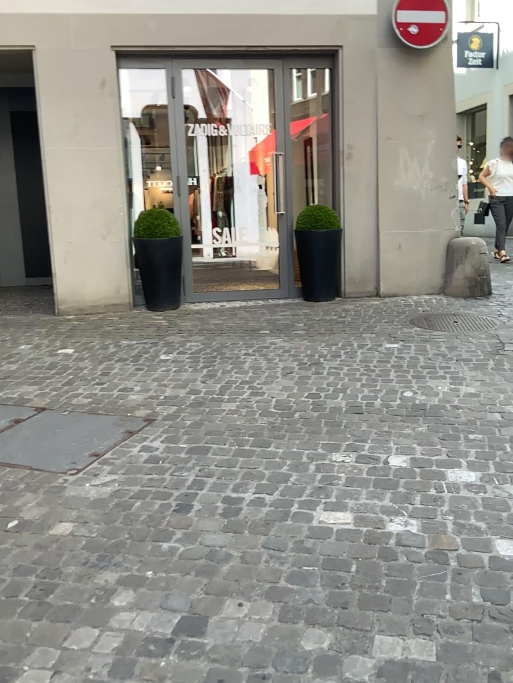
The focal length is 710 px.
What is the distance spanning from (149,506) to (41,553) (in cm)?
46

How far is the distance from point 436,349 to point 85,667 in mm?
3455

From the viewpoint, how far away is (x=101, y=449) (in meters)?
3.45

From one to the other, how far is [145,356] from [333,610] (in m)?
3.04

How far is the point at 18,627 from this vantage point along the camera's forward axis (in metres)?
2.16

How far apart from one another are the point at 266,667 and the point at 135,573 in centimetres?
65

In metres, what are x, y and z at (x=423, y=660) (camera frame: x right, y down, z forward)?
(0.45, 0.86, 1.91)

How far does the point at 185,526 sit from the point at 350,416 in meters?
1.31

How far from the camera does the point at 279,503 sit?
111 inches

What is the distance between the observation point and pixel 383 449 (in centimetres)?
328

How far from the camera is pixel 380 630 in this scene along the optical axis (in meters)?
2.04

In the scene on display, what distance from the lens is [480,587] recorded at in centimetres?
221

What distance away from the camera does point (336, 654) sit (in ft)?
6.42

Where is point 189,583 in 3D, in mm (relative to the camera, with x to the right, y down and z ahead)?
(-218, 785, 2321)

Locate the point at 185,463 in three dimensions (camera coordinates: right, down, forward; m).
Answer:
(-0.32, 0.55, 3.25)

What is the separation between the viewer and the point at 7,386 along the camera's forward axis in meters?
4.45

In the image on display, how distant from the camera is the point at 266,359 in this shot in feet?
15.6

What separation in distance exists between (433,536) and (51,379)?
111 inches
